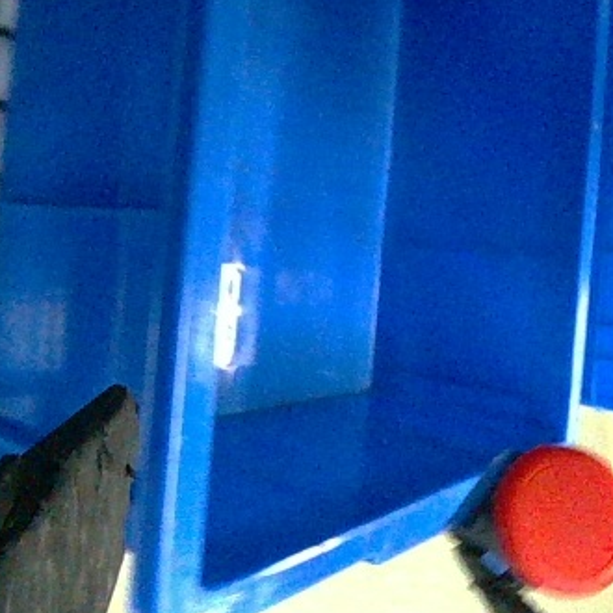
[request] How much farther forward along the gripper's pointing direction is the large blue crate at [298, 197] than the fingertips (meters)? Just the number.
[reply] 0.381
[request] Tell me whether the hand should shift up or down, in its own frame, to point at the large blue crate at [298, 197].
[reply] down
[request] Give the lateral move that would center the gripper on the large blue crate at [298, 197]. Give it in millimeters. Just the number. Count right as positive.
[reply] -51
